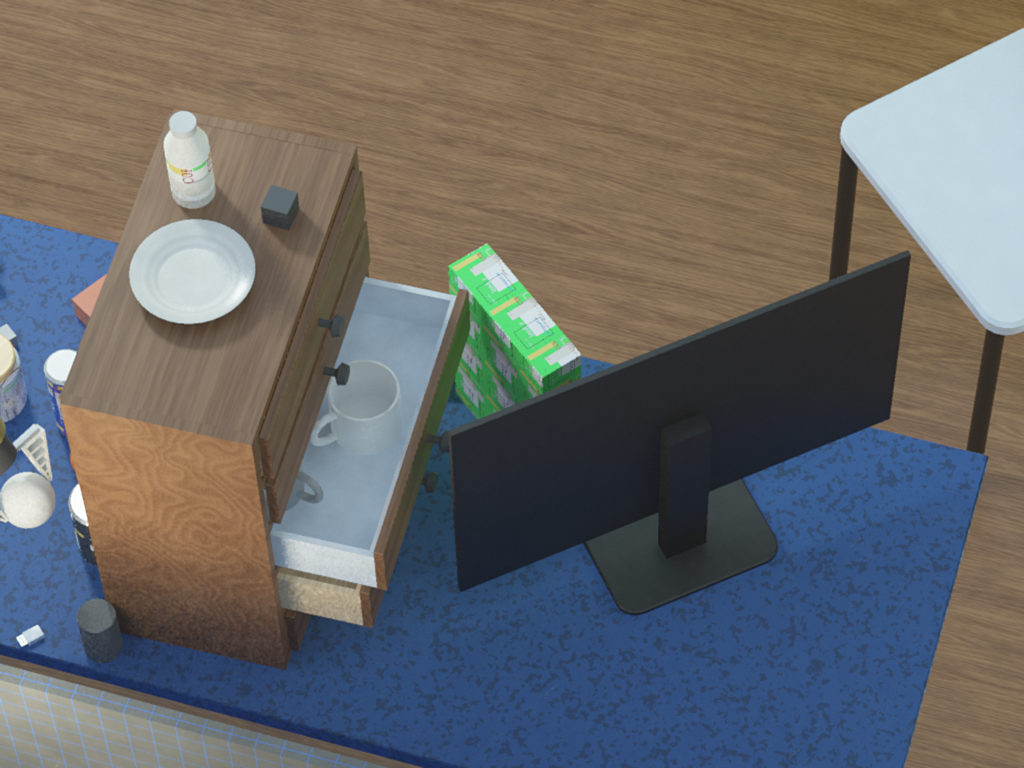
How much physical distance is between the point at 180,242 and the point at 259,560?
0.386 meters

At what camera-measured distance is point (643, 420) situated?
4.252 meters

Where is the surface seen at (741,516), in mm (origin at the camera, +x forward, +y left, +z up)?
(4530, -287, -166)

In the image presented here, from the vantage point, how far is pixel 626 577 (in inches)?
176.61

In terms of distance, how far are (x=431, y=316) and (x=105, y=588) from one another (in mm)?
515

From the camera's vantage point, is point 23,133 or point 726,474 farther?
point 23,133

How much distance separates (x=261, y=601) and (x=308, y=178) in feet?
1.683

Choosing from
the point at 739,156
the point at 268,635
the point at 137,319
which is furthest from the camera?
the point at 739,156

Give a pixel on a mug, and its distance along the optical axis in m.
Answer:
(363,410), 4.369 m

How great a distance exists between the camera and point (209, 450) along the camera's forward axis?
158.48 inches

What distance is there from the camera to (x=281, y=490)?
4.138 m

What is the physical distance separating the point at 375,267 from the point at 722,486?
1.417 m

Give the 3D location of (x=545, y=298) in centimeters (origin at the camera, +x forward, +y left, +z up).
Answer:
(572.7, -5.3, 13.5)

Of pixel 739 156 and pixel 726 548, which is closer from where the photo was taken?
pixel 726 548

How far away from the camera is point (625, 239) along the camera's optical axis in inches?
227.76

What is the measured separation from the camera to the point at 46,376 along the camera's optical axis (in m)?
4.519

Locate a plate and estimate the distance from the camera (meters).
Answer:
(192, 271), 4.113 meters

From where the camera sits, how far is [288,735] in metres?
5.321

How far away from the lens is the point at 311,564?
4.239 metres
